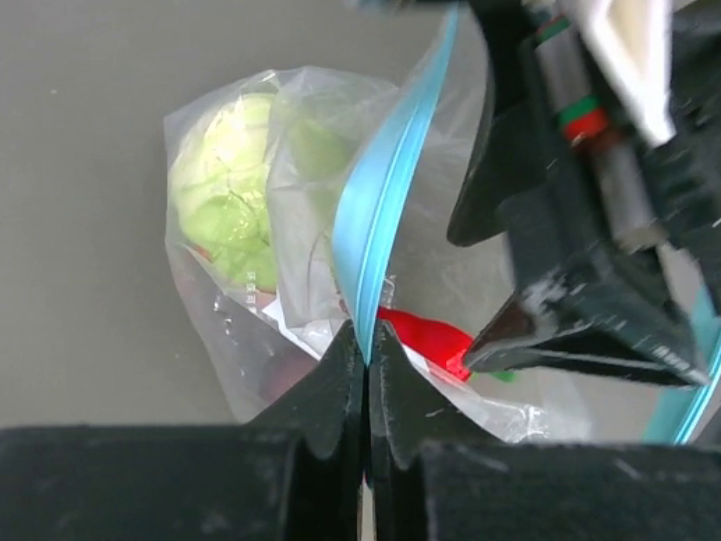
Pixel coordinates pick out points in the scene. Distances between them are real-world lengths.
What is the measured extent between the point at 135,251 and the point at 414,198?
0.552 feet

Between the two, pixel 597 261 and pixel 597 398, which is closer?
pixel 597 261

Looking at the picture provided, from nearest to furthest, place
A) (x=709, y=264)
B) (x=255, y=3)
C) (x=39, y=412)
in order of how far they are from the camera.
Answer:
1. (x=709, y=264)
2. (x=39, y=412)
3. (x=255, y=3)

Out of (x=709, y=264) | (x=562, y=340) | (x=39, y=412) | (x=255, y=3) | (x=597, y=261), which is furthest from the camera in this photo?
(x=255, y=3)

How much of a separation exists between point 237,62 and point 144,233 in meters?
0.119

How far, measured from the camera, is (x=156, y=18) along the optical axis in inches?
12.90

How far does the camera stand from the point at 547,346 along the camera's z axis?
173 mm

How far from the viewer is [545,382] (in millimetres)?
339

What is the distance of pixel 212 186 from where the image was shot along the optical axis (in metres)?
0.280

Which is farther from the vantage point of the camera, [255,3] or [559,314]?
[255,3]

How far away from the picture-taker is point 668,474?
0.033m

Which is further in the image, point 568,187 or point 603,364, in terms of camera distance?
point 603,364

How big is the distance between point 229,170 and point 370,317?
18.5 centimetres

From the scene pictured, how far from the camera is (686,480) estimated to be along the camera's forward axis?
0.107 feet

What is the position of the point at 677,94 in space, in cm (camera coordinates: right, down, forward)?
(6.9, -3.8, 11.6)

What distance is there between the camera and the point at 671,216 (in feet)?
0.321

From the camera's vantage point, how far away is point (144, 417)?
0.302 meters

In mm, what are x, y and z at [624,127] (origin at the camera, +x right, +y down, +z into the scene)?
(50, -27, 102)

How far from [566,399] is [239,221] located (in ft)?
0.748

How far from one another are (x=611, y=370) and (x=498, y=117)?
89 mm

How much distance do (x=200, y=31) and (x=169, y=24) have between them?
0.061 feet

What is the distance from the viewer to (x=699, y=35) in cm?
11.3

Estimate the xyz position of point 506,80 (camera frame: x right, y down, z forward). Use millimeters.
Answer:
(42, -54, 154)
